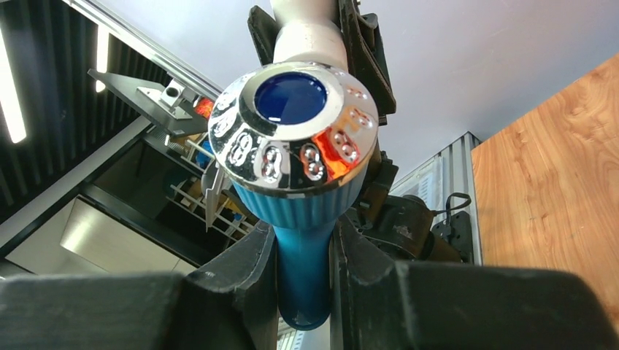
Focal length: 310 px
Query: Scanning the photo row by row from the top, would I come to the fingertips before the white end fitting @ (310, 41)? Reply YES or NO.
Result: NO
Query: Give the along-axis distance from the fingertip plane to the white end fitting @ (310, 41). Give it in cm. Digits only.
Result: 4.9
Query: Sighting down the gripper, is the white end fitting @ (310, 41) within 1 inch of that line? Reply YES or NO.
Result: NO
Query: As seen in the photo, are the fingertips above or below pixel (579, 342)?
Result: above
